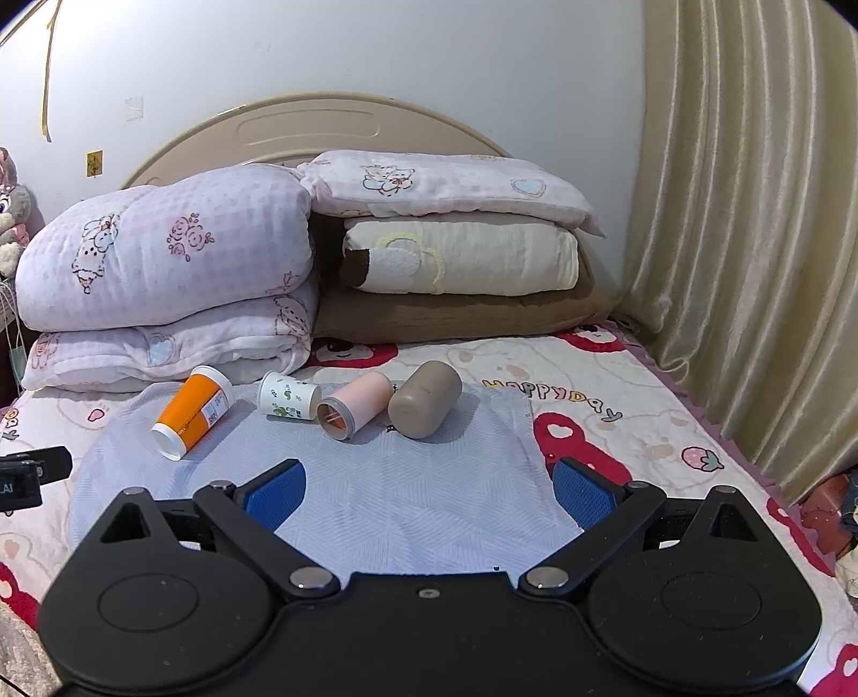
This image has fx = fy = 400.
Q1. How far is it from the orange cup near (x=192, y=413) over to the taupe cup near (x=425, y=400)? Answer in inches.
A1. 13 inches

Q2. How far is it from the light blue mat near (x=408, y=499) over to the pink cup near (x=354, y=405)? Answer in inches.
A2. 6 inches

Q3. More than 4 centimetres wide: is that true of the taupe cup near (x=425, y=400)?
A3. yes

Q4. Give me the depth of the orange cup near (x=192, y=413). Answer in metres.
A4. 0.48 metres

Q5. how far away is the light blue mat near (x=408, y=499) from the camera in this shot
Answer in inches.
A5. 18 inches

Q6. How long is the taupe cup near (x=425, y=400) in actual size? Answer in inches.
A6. 5 inches

